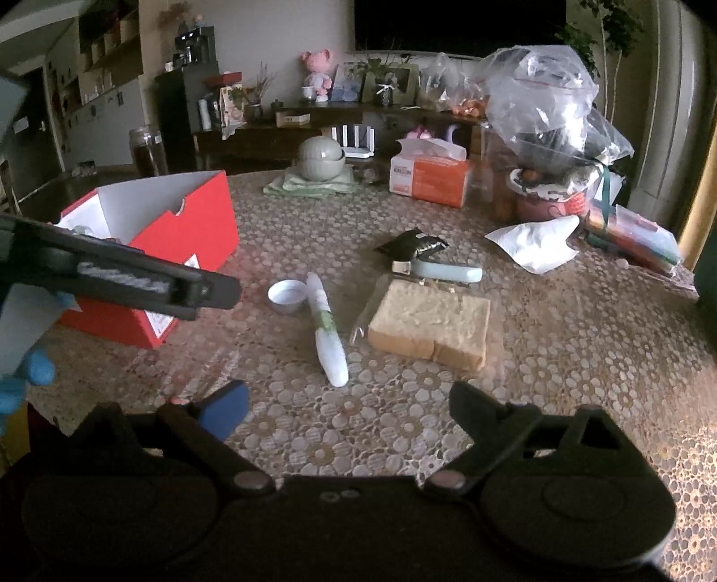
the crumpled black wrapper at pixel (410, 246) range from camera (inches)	14.9
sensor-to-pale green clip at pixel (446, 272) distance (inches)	13.0
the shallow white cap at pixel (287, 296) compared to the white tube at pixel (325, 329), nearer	white tube
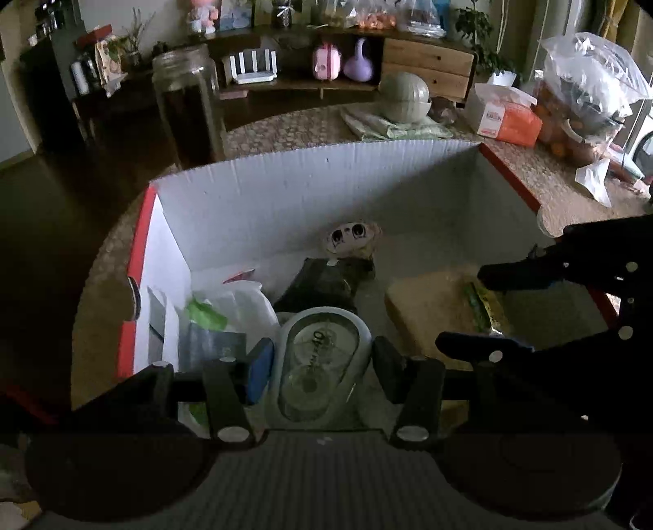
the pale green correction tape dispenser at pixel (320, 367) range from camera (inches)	5.7
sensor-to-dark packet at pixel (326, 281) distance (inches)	8.1
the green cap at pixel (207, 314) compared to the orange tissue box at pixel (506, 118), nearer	green cap
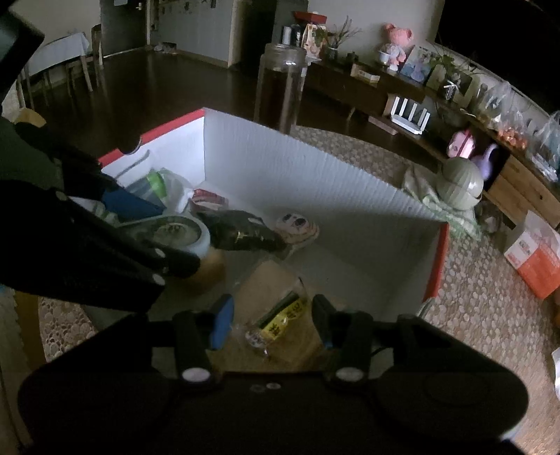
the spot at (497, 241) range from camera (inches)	13.9
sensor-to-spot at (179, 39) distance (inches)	109.6
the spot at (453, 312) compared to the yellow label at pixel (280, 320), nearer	yellow label at pixel (280, 320)
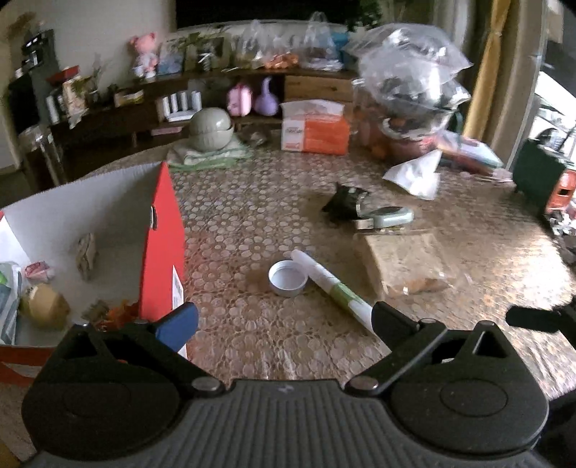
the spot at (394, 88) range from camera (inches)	15.7
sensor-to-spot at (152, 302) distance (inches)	6.2
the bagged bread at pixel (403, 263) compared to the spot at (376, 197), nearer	bagged bread at pixel (403, 263)
